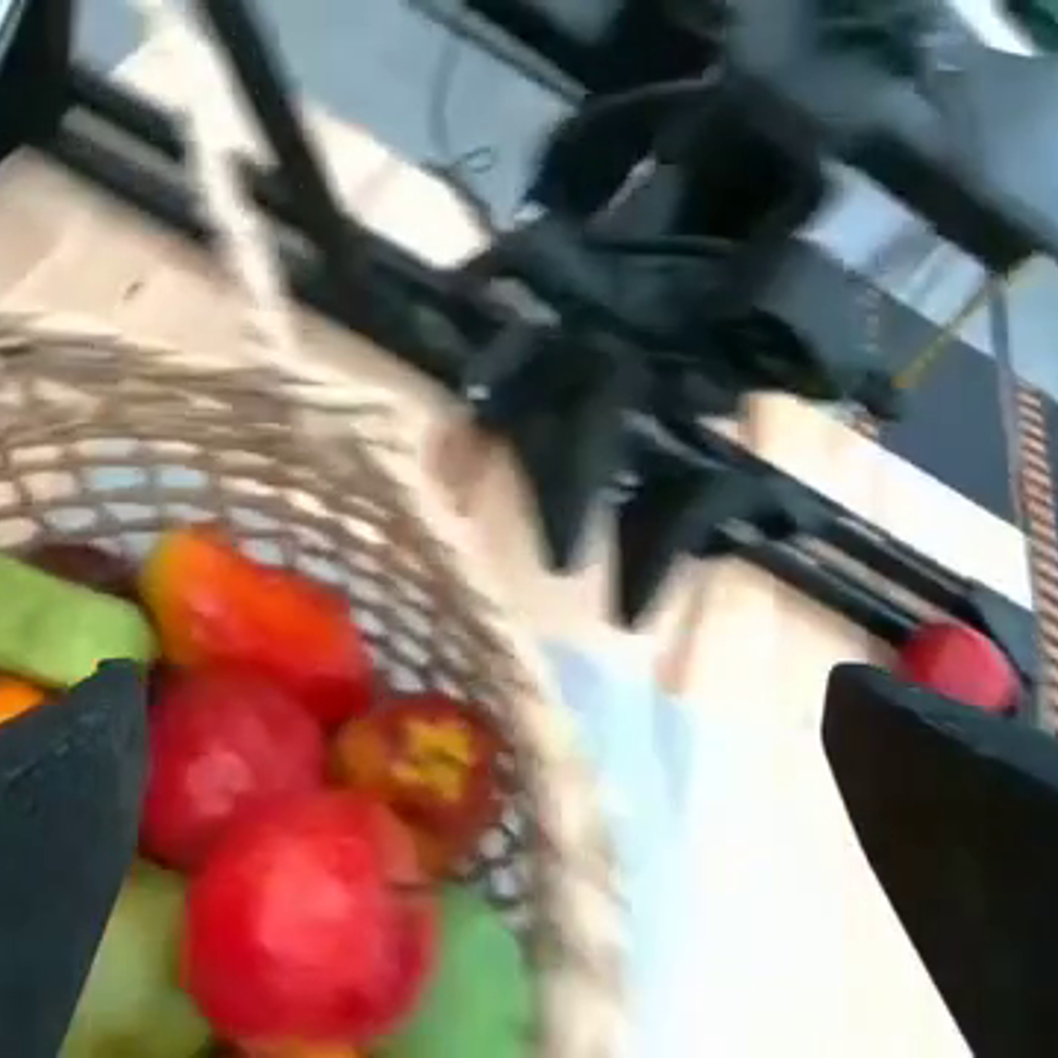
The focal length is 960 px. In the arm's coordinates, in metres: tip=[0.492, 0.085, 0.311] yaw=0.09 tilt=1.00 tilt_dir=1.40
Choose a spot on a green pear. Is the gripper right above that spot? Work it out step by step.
Green pear: at (136, 1015)
Where the gripper would land: (158, 991)
Error right in the picture ≈ -0.005 m
Error up in the picture ≈ -0.008 m
Picture right, in the arm's axes = (cos(yaw), sin(yaw)) = (cos(0.09), sin(0.09)) = (0.996, 0.090)
Picture up, in the arm's axes = (-sin(yaw), cos(yaw)) = (-0.090, 0.996)
Move = error right × picture right + error up × picture up = -0.005 × (0.996, 0.090) + (-0.008) × (-0.090, 0.996) = (-0.004, -0.008) m
New position = tip + move = (0.492, 0.085) + (-0.004, -0.008) = (0.488, 0.077) m
Distance to move = √((-0.004)² + (-0.008)²) = 0.009 m
Lined up (within 0.02 m)? 0.009 < 0.02, so yes
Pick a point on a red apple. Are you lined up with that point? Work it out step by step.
Red apple: at (312, 912)
Where the gripper would land: (158, 991)
Error right in the picture ≈ 0.036 m
Error up in the picture ≈ 0.018 m
Picture right, in the arm's axes = (cos(yaw), sin(yaw)) = (cos(0.09), sin(0.09)) = (0.996, 0.090)
Picture up, in the arm's axes = (-sin(yaw), cos(yaw)) = (-0.090, 0.996)
Move = error right × picture right + error up × picture up = 0.036 × (0.996, 0.090) + 0.018 × (-0.090, 0.996) = (0.034, 0.021) m
New position = tip + move = (0.492, 0.085) + (0.034, 0.021) = (0.526, 0.106) m
Distance to move = √(0.034² + 0.021²) = 0.040 m
Lined up (within 0.02 m)? 0.040 ≥ 0.02, so no
